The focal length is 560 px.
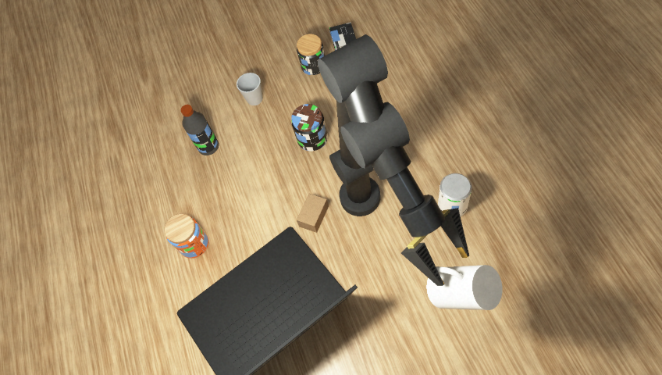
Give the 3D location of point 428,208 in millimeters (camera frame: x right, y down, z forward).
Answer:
(164, 35, 939)

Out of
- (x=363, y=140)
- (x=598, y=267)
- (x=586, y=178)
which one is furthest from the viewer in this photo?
(x=586, y=178)

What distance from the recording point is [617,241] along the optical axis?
1.328 meters

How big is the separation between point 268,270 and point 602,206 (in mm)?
839

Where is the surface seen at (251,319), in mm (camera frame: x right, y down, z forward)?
(-189, 316, 1334)

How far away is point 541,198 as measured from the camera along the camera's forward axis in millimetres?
1402

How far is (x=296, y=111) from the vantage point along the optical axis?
4.846ft

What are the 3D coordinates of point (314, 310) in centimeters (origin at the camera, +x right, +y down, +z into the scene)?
(-4.0, 29.2, 132.7)

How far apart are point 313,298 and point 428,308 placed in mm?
273

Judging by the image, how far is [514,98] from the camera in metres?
1.547

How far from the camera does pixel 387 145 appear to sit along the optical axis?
912 millimetres

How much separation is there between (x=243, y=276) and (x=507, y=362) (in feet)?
2.128

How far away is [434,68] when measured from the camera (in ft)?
5.333

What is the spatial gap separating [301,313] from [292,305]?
0.031 meters

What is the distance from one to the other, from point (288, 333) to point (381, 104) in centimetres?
64.7

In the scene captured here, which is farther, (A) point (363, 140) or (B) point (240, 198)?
(B) point (240, 198)

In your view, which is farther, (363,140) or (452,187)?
(452,187)

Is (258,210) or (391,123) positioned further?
(258,210)

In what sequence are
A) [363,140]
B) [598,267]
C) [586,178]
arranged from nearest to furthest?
[363,140]
[598,267]
[586,178]

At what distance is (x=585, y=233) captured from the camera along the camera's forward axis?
134.7cm

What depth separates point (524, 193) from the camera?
1413 mm

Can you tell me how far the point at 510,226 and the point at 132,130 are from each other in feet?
3.607

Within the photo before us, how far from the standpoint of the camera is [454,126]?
152.7 cm
